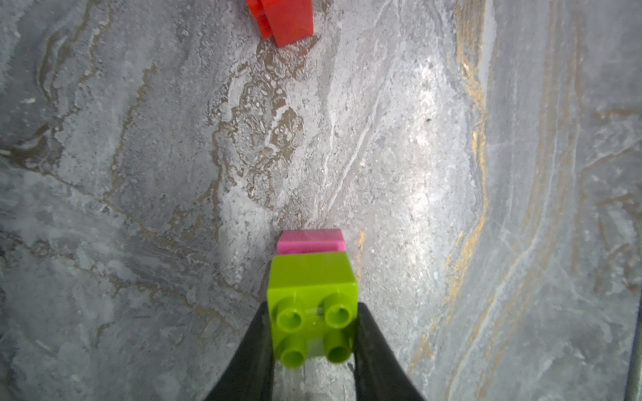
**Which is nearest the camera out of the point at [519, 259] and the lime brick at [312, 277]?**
lime brick at [312, 277]

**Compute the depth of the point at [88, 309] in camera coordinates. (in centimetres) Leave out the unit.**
12.6

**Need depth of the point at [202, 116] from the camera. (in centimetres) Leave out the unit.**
11.4

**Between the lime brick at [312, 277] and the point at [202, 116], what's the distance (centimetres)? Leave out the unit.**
9.2

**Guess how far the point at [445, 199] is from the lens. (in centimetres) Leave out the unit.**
11.7

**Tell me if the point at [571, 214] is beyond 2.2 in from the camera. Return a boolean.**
true

